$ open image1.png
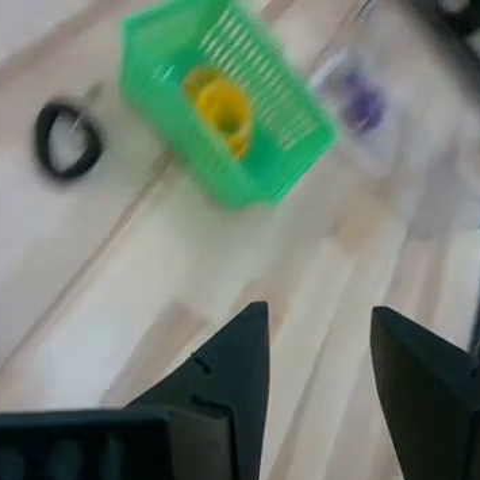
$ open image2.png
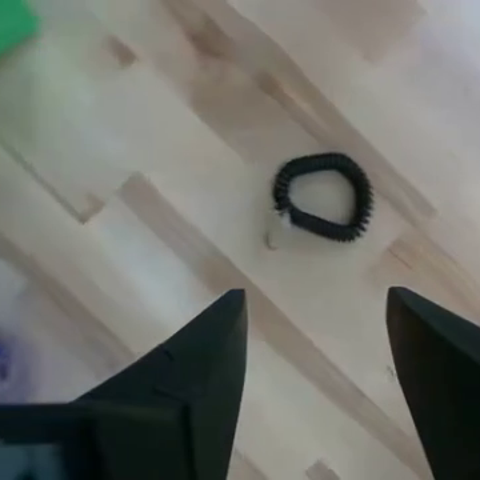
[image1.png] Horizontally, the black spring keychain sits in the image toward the left.
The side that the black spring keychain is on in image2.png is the right.
